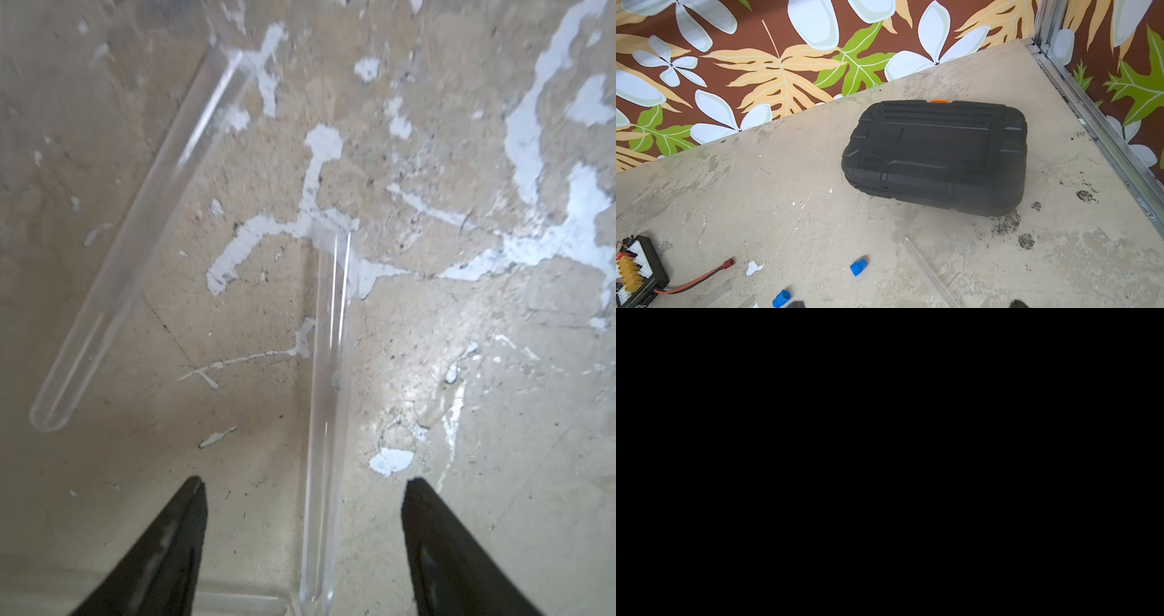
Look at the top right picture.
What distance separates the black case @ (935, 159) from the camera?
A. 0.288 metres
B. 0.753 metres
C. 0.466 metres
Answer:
A
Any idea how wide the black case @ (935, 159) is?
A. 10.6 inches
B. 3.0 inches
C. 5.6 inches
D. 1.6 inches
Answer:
C
